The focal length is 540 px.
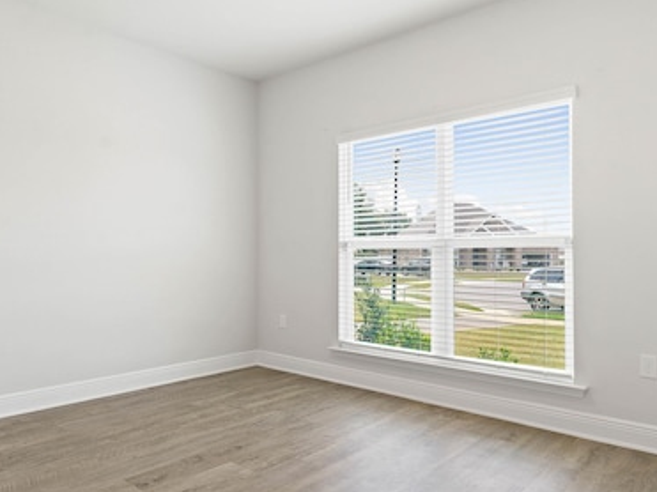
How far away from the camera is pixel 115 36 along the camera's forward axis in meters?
4.02

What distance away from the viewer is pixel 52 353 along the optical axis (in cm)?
363

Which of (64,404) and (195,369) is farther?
(195,369)

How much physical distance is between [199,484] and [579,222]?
100 inches

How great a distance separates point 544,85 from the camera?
134 inches

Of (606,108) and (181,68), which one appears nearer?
(606,108)

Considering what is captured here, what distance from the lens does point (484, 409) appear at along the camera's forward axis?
141 inches

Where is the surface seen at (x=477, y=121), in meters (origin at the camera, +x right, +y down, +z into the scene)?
(1.00, -0.85, 3.74)

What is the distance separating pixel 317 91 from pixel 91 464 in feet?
11.0

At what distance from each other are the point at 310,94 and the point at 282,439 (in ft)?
9.68

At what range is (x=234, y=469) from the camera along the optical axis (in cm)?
259

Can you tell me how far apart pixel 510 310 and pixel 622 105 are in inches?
53.6

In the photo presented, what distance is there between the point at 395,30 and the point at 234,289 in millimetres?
2563

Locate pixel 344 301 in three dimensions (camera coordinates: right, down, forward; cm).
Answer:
(12, 47, 450)

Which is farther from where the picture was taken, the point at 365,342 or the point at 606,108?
the point at 365,342

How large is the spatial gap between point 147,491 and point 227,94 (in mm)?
3552

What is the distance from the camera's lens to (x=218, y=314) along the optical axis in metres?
4.77

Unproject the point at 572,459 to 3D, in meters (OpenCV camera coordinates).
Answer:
(1.24, 1.10, 2.82)

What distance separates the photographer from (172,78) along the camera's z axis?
442cm

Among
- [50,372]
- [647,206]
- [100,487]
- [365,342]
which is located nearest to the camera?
[100,487]

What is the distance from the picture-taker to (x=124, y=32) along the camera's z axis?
3.99 meters

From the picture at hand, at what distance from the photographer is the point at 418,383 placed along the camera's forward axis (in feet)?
12.9

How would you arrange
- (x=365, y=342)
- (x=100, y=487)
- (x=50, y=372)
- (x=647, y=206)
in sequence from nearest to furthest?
(x=100, y=487) < (x=647, y=206) < (x=50, y=372) < (x=365, y=342)
